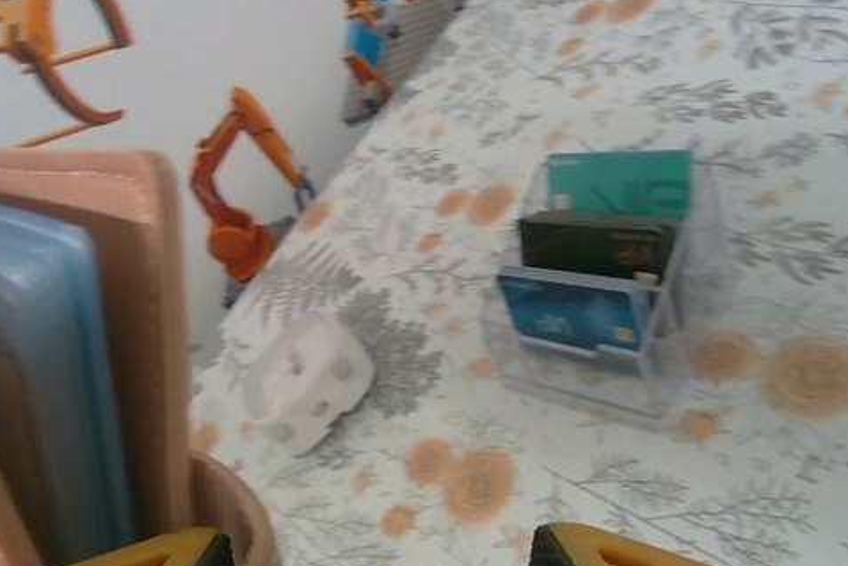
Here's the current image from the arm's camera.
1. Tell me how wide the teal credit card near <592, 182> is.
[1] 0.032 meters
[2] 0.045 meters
1
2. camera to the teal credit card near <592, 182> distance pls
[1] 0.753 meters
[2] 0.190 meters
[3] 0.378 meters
3
